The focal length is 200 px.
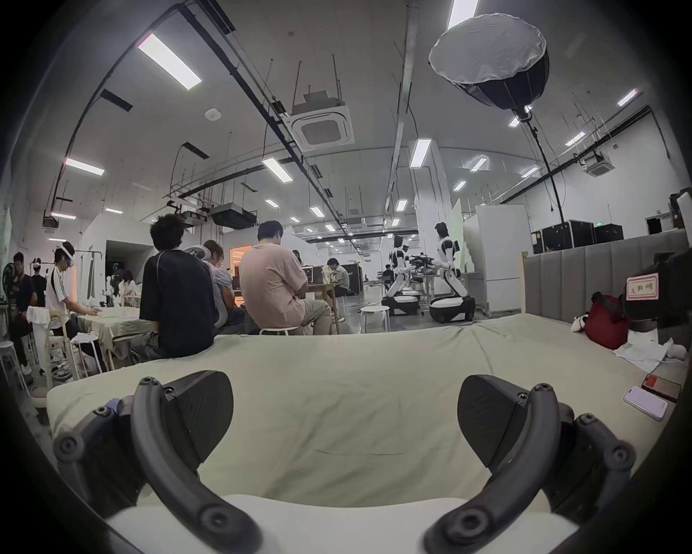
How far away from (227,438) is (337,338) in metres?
0.76

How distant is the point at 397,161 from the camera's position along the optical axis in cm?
530.1

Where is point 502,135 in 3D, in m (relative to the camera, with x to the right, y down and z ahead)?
(5.031, -4.595, 4.301)

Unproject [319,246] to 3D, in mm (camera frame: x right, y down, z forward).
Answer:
(-1141, -1308, 8494)

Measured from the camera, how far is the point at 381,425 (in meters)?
0.34

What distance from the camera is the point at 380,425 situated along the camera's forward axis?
336mm

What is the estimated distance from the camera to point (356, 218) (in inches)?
335.52

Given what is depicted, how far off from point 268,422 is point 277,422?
0.02m

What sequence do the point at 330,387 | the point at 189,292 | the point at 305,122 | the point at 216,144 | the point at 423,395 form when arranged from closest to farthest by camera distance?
the point at 423,395, the point at 330,387, the point at 189,292, the point at 305,122, the point at 216,144

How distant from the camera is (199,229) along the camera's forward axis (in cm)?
641.0

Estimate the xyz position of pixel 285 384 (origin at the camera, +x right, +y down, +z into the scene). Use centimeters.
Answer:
(-17.9, 31.1, 53.0)

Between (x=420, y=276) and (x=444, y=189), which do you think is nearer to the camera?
(x=420, y=276)

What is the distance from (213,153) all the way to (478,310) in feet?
26.53

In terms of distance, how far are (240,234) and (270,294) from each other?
681.1cm

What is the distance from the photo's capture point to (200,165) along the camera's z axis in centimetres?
521.1

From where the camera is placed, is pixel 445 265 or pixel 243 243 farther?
pixel 243 243

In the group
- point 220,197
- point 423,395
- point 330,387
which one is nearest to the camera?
point 423,395

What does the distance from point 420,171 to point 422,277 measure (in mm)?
3977

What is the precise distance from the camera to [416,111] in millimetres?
4084

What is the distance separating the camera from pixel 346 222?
340.83 inches

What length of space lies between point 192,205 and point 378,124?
6264 millimetres

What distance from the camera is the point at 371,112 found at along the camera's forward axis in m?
4.13

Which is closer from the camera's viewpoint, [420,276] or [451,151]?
[420,276]
